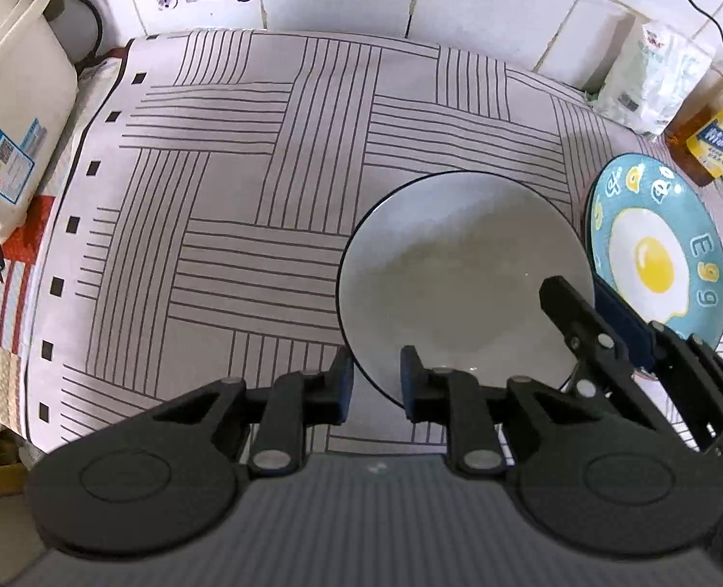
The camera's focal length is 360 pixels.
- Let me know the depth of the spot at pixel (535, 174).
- 10.9 inches
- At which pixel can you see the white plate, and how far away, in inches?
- (461, 273), 6.6 inches
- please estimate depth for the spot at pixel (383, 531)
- 1.8 inches
